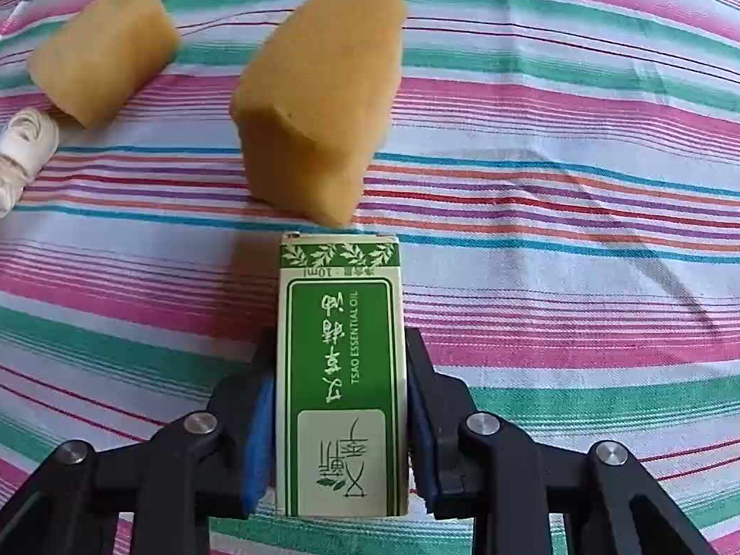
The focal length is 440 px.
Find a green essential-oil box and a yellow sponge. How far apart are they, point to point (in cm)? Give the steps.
Green essential-oil box: at (343, 395), depth ≈ 9.3 cm
Yellow sponge: at (312, 102), depth ≈ 9.5 cm
Offset across the image ≈ 6.7 cm
Depth offset = 9.5 - 9.3 = 0.2 cm
Distance = sqrt(offset across the image^2 + depth offset^2) = sqrt(6.7^2 + 0.2^2) = 6.7 cm
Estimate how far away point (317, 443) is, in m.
0.089
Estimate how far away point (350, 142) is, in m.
0.098
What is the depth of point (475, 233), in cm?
13.8
